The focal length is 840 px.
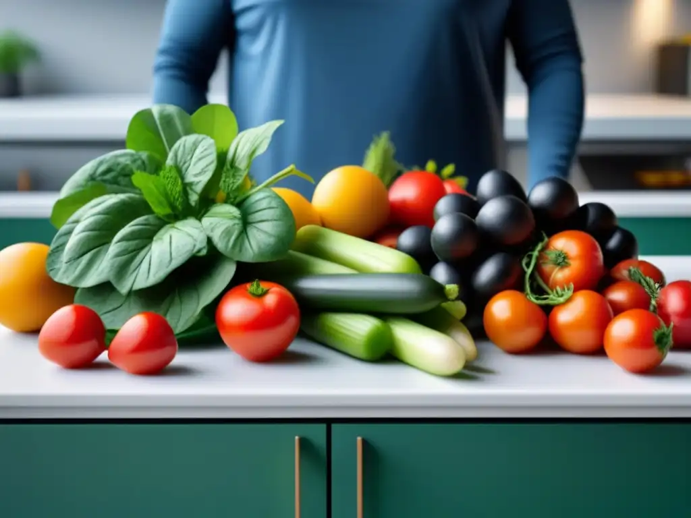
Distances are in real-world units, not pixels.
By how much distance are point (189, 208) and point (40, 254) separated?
0.57 feet

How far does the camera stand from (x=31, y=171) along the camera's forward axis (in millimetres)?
2773

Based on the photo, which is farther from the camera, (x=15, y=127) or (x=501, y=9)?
(x=15, y=127)

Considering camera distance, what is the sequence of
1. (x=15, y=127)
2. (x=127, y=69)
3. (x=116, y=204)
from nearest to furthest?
(x=116, y=204) < (x=15, y=127) < (x=127, y=69)

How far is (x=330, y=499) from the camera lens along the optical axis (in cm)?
77

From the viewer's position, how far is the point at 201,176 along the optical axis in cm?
89

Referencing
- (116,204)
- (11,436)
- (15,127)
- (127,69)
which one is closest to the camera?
(11,436)

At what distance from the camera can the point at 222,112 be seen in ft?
3.24

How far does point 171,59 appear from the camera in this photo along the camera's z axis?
1607mm

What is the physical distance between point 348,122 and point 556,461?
3.42 feet

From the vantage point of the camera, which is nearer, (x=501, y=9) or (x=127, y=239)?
(x=127, y=239)

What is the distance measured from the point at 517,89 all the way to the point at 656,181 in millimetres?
707

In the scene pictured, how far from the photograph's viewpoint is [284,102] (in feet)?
5.46

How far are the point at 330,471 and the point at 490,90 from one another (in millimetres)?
1144

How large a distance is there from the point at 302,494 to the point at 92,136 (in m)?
2.03

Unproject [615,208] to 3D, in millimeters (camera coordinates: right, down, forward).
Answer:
(743, -139, 2328)

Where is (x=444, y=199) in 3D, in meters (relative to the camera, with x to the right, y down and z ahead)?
(0.11, -0.07, 0.93)

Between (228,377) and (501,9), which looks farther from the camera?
(501,9)

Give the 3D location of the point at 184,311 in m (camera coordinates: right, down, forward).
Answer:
(-0.16, 0.05, 0.85)

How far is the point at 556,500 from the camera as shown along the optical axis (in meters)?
0.76

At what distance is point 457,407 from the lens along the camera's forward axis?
2.42ft

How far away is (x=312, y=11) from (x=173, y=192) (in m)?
0.83

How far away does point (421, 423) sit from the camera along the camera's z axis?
29.3 inches
